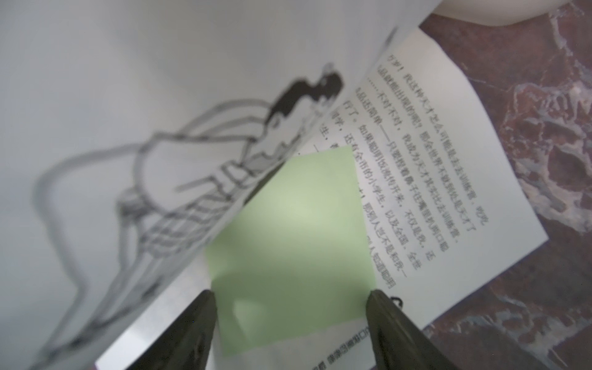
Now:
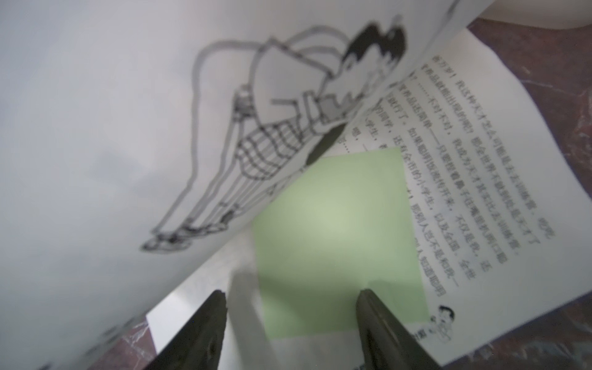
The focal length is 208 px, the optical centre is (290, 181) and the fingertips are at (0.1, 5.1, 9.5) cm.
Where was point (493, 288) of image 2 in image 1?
[436, 275]
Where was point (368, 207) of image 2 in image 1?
[323, 209]
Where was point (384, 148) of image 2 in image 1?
[335, 147]
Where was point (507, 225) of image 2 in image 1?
[450, 216]
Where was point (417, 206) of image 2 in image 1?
[369, 204]
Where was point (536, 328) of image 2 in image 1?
[468, 304]
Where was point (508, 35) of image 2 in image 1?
[449, 30]
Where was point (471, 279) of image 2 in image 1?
[417, 269]
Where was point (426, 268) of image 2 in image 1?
[378, 263]
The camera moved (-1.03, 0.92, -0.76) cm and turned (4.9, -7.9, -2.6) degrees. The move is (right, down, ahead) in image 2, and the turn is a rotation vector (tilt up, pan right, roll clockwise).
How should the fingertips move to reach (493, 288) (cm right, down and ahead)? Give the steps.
Same point in image 1: (436, 275)
Lens distortion: small
With the camera's turn undone = (436, 275) rotated by (-4.9, 7.9, 2.6) degrees = (487, 319)
Shift in y = 319 − 288 = 31 px
Pixels from centre = 319 − 181 = 138 px
Depth = (focal length × move down − pixels from centre × move ahead) / shift = (208 × 0.92 − 138 × (-0.76)) / 31 = (191.36 − (-104.88)) / 31 = 296.24 / 31 = 9.6 cm
Right of the camera ≈ 9.3 cm
Down from the camera ≈ 4.6 cm
Offset = (right, down, depth) − fingertips = (9.3, 4.6, 9.6) − (0.1, 5.1, 9.5) = (9.2, -0.5, 0.1) cm
Would closing now pinch that exact spot? no
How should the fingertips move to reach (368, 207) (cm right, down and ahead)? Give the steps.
Same point in image 1: (323, 209)
Lens distortion: small
With the camera's turn undone = (323, 209) rotated by (-4.9, 7.9, 2.6) degrees = (352, 231)
Shift in y = 231 − 207 = 24 px
Pixels from centre = 231 − 181 = 50 px
Depth = (focal length × move down − pixels from centre × move ahead) / shift = (208 × 0.92 − 50 × (-0.76)) / 24 = (191.36 − (-38)) / 24 = 229.36 / 24 = 9.6 cm
Right of the camera = (x − centre x) × depth / focal length = (368 − 290) × 9.6 / 208 = 3.6 cm
Down from the camera = (y − centre y) × depth / focal length = (207 − 181) × 9.6 / 208 = 1.2 cm
Offset = (right, down, depth) − fingertips = (3.6, 1.2, 9.6) − (0.1, 5.1, 9.5) = (3.5, -3.9, 0.1) cm
Would closing now pinch that exact spot? no
